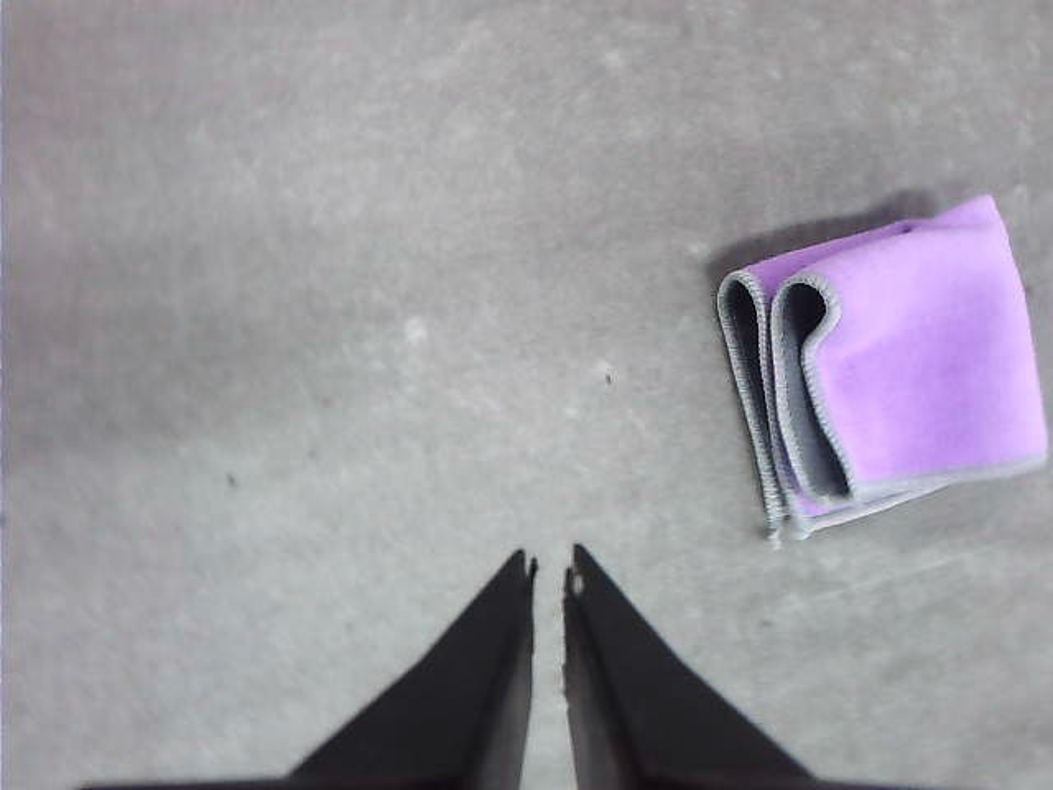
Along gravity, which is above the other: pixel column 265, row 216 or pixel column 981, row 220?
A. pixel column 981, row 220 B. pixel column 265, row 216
A. pixel column 981, row 220
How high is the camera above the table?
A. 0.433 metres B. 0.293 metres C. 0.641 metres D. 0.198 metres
B. 0.293 metres
